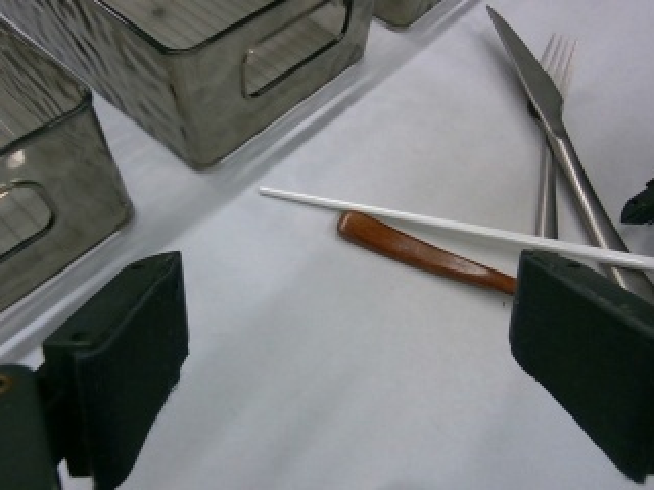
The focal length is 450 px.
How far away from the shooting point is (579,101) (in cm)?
30.6

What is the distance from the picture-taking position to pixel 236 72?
0.680 ft

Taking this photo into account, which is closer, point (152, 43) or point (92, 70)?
point (152, 43)

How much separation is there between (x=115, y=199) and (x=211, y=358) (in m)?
0.085

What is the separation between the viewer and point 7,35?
0.181 meters

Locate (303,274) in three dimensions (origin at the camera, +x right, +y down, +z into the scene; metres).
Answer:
(-0.012, 0.015, 0.218)

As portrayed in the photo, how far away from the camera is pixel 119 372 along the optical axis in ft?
0.221

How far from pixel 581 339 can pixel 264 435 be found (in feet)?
0.447

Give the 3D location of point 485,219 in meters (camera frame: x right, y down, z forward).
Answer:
(0.087, -0.014, 0.247)

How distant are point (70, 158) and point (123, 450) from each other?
0.440ft

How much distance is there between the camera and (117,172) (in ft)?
0.637

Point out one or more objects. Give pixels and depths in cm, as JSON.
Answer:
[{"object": "chopstick", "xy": [454, 225], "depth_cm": 23.9}]

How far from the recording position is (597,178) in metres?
0.271

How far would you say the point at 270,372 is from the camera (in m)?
0.192

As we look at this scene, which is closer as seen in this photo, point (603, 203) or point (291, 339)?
point (291, 339)

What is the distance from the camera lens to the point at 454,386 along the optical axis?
0.198m

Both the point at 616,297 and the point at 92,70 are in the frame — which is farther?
the point at 92,70

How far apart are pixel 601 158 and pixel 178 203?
0.257 meters
